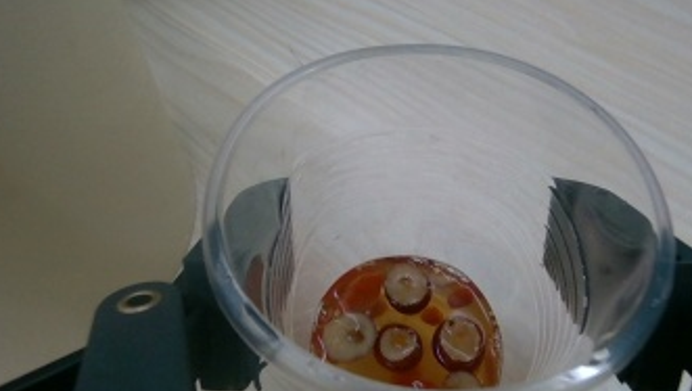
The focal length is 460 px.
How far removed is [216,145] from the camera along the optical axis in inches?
8.46

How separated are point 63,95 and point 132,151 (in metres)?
0.03

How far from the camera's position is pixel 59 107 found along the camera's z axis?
11.4cm

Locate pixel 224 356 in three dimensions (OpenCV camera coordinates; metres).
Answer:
(-0.019, 0.025, 0.074)

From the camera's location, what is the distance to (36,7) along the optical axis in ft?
0.33

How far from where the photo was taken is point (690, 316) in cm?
6.6

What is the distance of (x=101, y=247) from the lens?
143mm

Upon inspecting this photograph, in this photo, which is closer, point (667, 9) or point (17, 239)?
point (17, 239)

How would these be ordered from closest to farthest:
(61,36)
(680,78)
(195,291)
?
(195,291), (61,36), (680,78)

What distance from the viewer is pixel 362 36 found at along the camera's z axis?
25.6 cm

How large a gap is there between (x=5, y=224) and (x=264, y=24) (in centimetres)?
18.9

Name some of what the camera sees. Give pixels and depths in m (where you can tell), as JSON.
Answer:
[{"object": "clear plastic cup", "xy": [429, 139]}, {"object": "perforated strainer insert", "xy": [42, 139], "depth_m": 0.112}]

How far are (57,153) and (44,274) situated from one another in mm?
35

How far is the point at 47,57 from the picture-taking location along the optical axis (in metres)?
0.11

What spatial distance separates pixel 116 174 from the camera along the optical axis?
140mm

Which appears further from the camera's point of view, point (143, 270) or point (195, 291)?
point (143, 270)

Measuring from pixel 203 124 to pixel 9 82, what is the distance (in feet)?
0.41

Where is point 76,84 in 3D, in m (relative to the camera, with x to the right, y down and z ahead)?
(-0.067, -0.028, 0.118)
